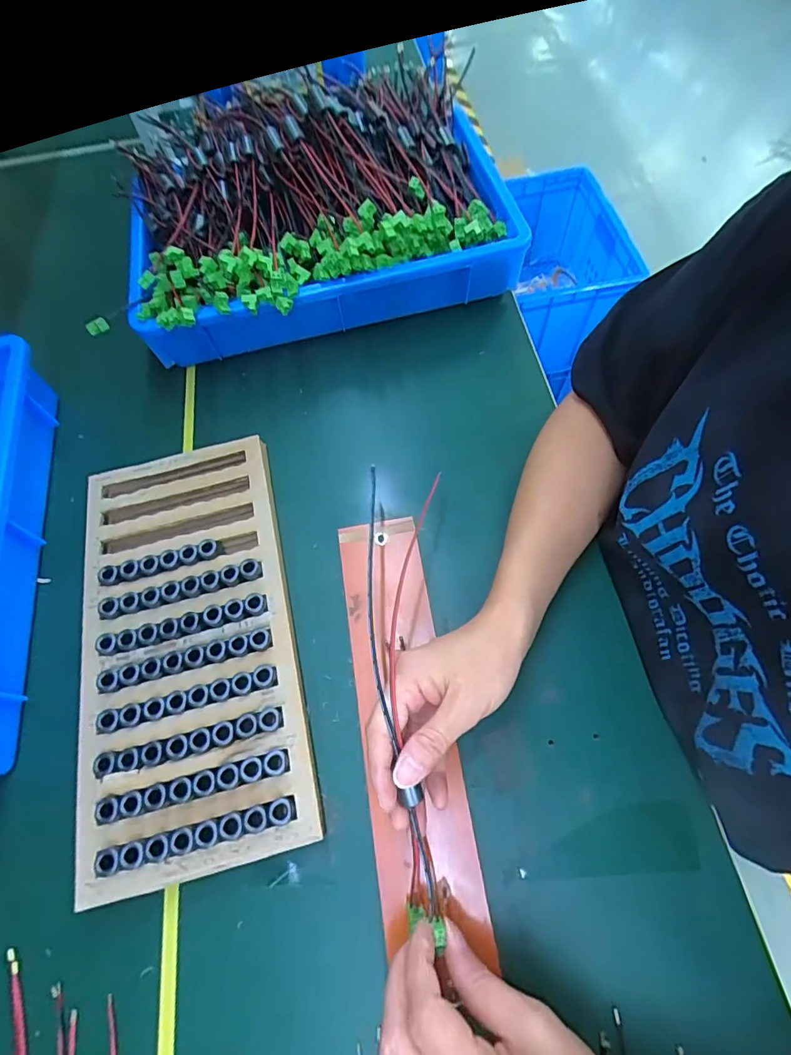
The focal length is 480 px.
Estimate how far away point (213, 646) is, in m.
0.403
